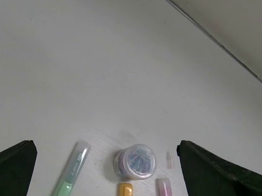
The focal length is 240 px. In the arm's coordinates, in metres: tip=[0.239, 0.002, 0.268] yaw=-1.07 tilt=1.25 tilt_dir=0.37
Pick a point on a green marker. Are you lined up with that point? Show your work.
Green marker: at (68, 177)
Spot straight below the gripper: (52, 180)
Gap right in the image ≈ 0.024 m
Gap up in the image ≈ 0.004 m
Image right, in the arm's axes = (cos(yaw), sin(yaw)) = (cos(-1.07), sin(-1.07)) = (0.480, -0.877)
Image up, in the arm's axes = (-sin(yaw), cos(yaw)) = (0.877, 0.480)
Move = gap right · image right + gap up · image up = 0.024 · (0.480, -0.877) + 0.004 · (0.877, 0.480) = (0.015, -0.019) m
Target = tip + move = (0.239, 0.002) + (0.015, -0.019) = (0.254, -0.017) m
Length of the move = √(0.015² + (-0.019)²) = 0.024 m
Lined up (within 0.02 m)? 0.024 ≥ 0.02, so no
